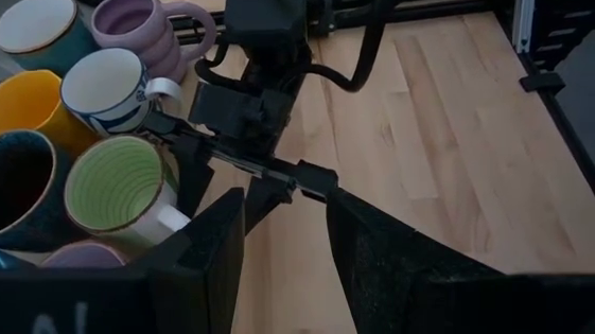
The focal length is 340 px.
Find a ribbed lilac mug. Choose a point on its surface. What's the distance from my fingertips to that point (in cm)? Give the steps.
Where the fingertips would meet: at (291, 206), depth ≈ 11.0 cm
Ribbed lilac mug: at (120, 21), depth ≈ 40.3 cm
Ahead = object depth - fingertip depth = 40.3 - 11.0 = 29.3 cm
Right of the fingertips ≈ -17.5 cm
Down from the fingertips ≈ -16.6 cm
Straight-line distance = sqrt(ahead^2 + right^2 + down^2) = sqrt(29.3^2 + (-17.5)^2 + (-16.6)^2) = 38.0 cm
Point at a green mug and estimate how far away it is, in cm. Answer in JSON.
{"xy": [138, 226], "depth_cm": 25.6}
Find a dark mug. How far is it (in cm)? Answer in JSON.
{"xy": [1, 206], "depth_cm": 32.3}
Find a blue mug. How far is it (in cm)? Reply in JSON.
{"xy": [41, 40], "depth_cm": 35.1}
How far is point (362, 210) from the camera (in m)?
0.086
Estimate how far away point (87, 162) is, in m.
0.301
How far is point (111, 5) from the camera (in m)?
0.393
